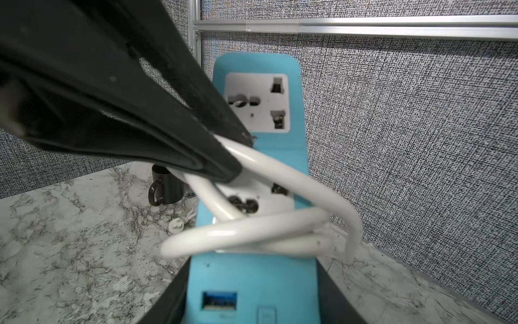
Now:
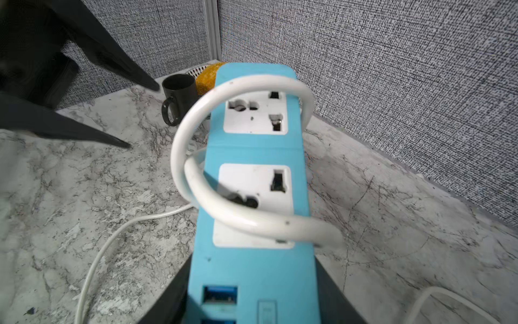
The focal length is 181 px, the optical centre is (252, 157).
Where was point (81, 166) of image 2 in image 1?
[49, 253]
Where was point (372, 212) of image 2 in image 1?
[339, 282]
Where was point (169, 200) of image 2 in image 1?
[148, 286]
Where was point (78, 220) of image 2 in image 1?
[36, 321]
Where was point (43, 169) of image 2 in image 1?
[1, 259]
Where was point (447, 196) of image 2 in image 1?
[394, 262]
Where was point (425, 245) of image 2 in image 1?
[385, 311]
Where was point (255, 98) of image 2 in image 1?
moved
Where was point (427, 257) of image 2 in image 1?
[388, 323]
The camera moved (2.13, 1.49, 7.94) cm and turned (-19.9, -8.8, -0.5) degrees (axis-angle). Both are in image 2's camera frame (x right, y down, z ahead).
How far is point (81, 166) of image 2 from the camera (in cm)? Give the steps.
In image 1: (49, 253)
Lens distortion: small, but non-square pixels can throw off triangulation
Depth ≈ 41.0 cm
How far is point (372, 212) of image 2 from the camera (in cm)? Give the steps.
In image 1: (339, 282)
Lens distortion: small, but non-square pixels can throw off triangulation
Depth ≈ 35.3 cm
